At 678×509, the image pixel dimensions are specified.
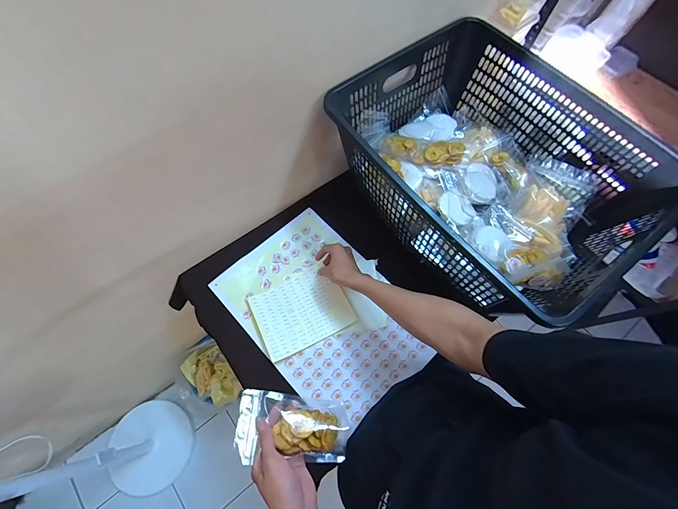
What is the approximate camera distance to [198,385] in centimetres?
112.4

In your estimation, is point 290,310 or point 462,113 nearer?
point 290,310

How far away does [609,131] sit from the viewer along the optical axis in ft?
1.971

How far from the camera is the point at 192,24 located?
0.651 meters

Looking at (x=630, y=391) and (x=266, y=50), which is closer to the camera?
(x=630, y=391)

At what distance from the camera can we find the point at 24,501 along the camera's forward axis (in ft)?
3.975

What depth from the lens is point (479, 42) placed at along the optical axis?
0.689m

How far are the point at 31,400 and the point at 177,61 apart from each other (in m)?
0.917

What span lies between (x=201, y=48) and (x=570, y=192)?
86.5 cm

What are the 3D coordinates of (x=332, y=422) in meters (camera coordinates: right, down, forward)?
(-0.011, 0.267, 0.499)

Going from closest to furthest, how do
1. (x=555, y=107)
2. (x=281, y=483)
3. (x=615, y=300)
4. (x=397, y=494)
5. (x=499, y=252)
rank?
1. (x=397, y=494)
2. (x=281, y=483)
3. (x=499, y=252)
4. (x=555, y=107)
5. (x=615, y=300)

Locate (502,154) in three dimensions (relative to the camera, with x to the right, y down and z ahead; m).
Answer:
(0.380, -0.233, 0.729)

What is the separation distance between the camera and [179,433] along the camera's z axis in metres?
1.280

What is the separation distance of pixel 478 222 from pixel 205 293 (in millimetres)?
637

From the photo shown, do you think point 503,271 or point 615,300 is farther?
point 615,300

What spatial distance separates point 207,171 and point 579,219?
87.1 centimetres

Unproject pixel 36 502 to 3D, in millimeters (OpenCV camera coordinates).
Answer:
(-1164, 956, 1210)

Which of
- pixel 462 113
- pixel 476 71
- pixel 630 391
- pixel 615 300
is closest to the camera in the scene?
pixel 630 391

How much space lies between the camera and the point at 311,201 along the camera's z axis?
0.846m

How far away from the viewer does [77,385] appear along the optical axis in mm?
886

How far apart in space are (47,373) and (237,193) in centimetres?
66.5

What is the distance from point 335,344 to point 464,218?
0.393 metres

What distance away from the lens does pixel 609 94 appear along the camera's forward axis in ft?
3.078
